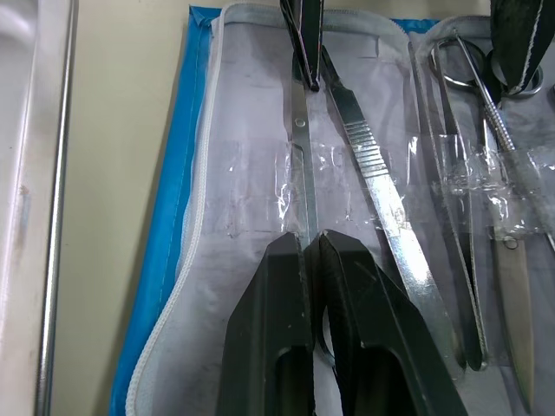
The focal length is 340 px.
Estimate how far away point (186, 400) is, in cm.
8.3
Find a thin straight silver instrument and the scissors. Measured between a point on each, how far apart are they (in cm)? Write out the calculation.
Thin straight silver instrument: pixel (422, 292), depth ≈ 9.3 cm
Scissors: pixel (509, 249), depth ≈ 10.4 cm
Gap across the image ≈ 3.3 cm
Depth gap = 10.4 - 9.3 = 1.1 cm
Straight-line distance = √(gap across the image² + depth gap²) = √(3.3² + 1.1²) = 3.5 cm
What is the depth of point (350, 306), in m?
0.065
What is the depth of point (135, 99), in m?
0.134
